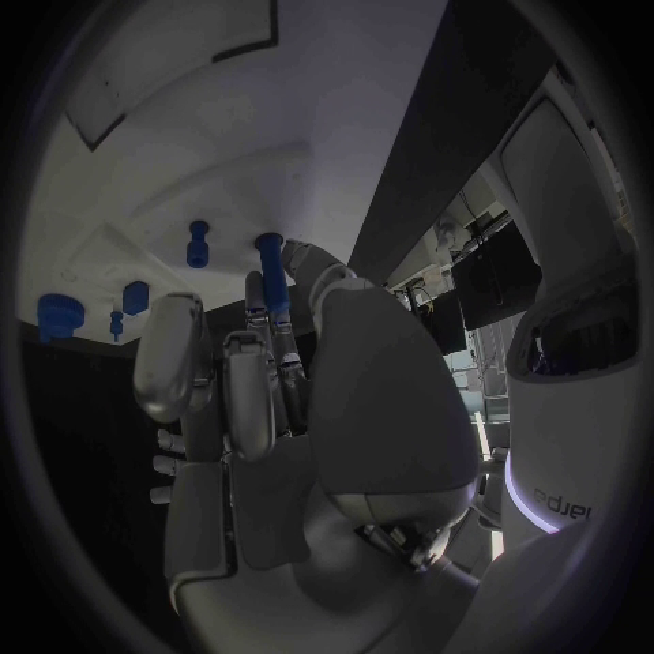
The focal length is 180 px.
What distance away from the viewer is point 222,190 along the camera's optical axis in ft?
0.254

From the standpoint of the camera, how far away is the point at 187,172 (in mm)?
61

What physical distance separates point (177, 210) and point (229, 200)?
1.17 inches

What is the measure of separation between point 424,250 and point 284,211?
3.942 ft

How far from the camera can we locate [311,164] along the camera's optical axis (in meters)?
0.085

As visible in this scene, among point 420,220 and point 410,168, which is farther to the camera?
point 420,220

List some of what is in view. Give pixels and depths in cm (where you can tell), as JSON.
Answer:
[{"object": "board", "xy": [164, 151]}, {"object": "blue peg", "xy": [270, 267], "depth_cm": 12.6}]

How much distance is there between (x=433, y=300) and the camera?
121.5cm

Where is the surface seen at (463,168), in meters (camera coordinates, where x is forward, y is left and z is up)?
(0.103, -0.116, 0.105)

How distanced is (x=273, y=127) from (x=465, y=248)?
1206 millimetres

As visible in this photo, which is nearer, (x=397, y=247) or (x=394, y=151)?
(x=394, y=151)

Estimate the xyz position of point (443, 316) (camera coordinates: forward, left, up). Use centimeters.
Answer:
(112.9, -84.9, 5.7)

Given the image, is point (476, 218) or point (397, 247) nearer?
point (397, 247)

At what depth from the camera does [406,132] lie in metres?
0.076

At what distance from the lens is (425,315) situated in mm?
1265

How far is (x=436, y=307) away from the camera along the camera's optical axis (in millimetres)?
1185

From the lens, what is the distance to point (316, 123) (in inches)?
2.56

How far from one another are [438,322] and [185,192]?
1416 millimetres
